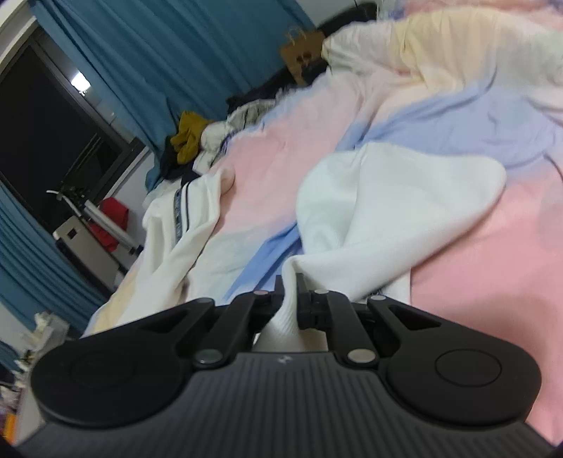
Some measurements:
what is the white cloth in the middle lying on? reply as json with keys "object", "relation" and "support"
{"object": "white cloth", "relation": "on", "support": "pastel bedding"}

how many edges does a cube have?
12 edges

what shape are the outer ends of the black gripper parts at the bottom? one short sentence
they have rounded outer ends.

Give me the direct distance from point (169,83) to the bed @ (493,282). A rough figure will do. Spell it out.
one hundred sixty-seven centimetres

Find which of point (476,147) and the bed @ (493,282) lies farther from the camera.
point (476,147)

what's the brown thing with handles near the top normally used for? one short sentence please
it's normally used for carrying shopping or other small items.

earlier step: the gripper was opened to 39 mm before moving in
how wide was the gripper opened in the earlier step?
39 mm

